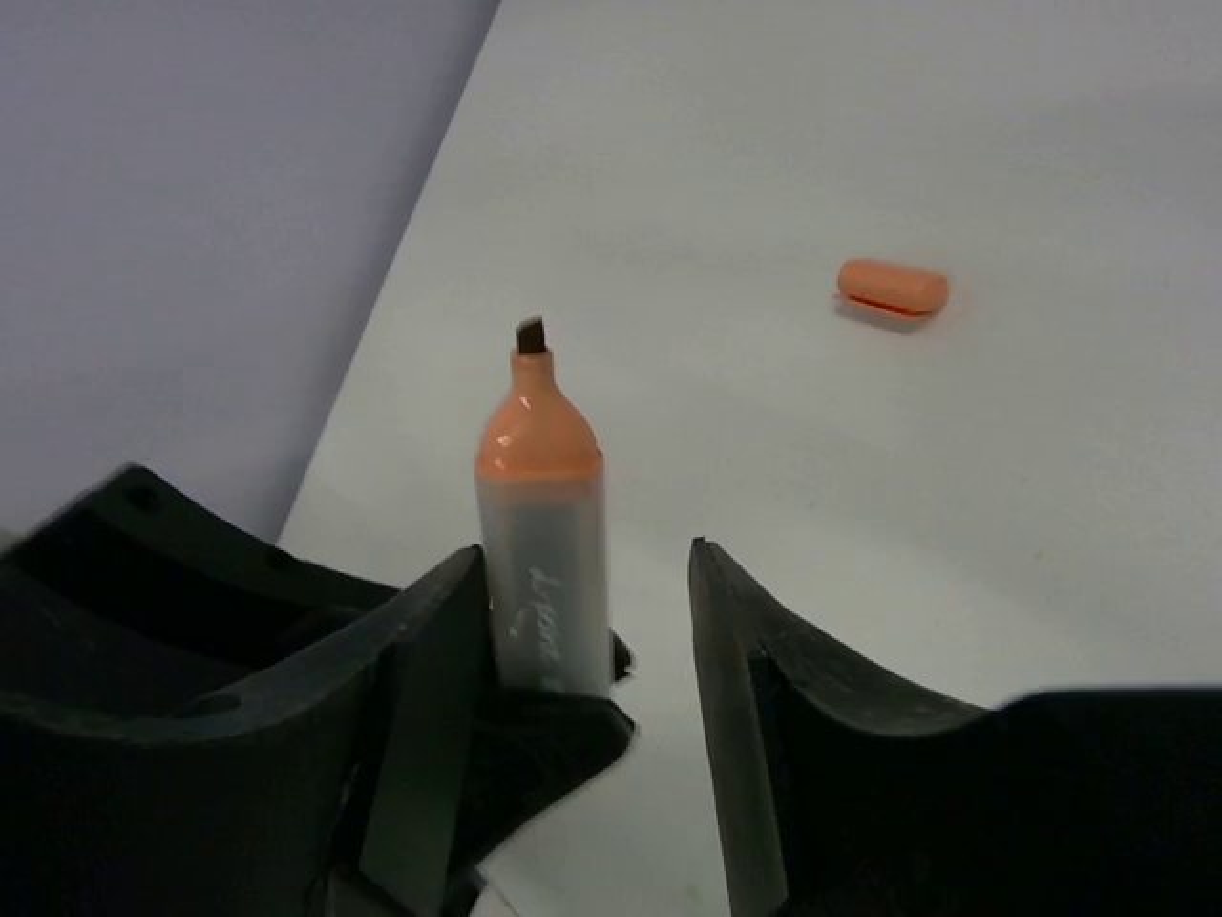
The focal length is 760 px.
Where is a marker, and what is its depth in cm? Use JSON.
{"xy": [541, 554], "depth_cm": 14.1}
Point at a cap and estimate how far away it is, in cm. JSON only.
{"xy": [892, 287], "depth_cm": 30.2}
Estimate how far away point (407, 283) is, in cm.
59.5
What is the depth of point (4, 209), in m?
0.465
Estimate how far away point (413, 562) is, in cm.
49.5
